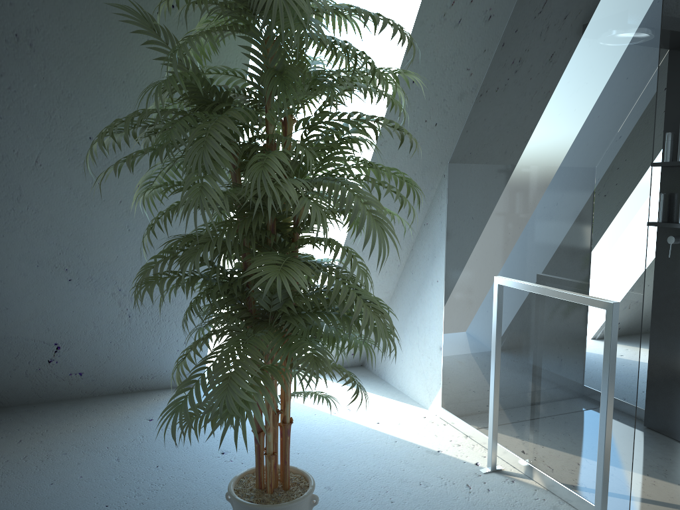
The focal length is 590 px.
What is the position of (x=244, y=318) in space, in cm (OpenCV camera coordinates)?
(-30, 20, 184)

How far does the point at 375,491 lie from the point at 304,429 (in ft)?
2.30

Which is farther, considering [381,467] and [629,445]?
[381,467]

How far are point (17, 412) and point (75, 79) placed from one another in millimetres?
1989

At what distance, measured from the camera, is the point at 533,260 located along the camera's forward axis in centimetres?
246

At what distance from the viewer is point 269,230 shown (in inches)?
68.4

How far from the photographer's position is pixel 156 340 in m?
3.29

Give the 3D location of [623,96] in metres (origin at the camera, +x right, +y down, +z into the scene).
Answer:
(0.97, -0.54, 2.02)

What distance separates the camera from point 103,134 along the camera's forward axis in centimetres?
167

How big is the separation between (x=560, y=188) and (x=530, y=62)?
56 centimetres

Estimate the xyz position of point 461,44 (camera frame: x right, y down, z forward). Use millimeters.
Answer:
(534, -923, 2579)

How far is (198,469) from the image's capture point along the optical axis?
2582 millimetres

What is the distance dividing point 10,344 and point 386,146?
7.01 ft

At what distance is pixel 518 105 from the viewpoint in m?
2.52

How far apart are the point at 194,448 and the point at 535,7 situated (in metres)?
2.46

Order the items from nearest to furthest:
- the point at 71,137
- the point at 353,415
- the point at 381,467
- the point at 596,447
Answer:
the point at 596,447, the point at 71,137, the point at 381,467, the point at 353,415

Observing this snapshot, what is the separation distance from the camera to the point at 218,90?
1729 millimetres

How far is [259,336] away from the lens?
160 cm

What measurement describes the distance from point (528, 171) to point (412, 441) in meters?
1.40

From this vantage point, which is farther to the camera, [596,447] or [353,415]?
[353,415]

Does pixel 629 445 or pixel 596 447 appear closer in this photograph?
pixel 629 445

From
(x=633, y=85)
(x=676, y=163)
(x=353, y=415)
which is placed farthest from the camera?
(x=353, y=415)

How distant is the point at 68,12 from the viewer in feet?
6.63
